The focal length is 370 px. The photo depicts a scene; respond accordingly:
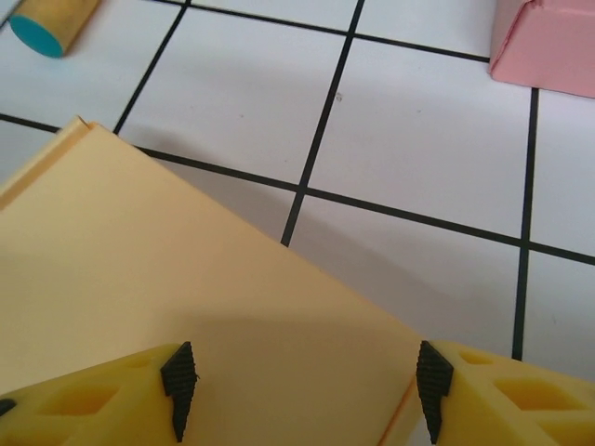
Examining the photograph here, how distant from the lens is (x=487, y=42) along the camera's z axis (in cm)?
19.8

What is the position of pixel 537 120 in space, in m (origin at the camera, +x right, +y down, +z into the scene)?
(0.119, -0.053, 0.179)

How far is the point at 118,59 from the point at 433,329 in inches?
8.33

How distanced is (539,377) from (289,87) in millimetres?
166

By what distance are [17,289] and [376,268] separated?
0.13 metres

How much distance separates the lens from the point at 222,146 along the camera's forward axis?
0.589ft

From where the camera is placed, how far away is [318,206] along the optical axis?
166 millimetres

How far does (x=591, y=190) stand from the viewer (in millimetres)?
164

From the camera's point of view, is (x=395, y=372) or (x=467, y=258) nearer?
(x=395, y=372)

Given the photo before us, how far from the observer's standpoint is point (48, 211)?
0.12 meters

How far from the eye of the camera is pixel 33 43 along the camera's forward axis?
195 millimetres

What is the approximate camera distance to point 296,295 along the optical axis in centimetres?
11.4

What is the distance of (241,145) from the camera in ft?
0.59

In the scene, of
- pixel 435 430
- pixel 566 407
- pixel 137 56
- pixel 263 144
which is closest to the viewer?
pixel 566 407

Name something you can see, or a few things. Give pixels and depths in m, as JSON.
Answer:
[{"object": "box", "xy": [186, 279], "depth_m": 0.117}]

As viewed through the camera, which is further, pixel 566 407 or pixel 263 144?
pixel 263 144

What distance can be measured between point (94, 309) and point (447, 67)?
0.20 meters

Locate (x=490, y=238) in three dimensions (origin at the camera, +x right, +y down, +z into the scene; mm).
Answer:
(84, 5, 158)
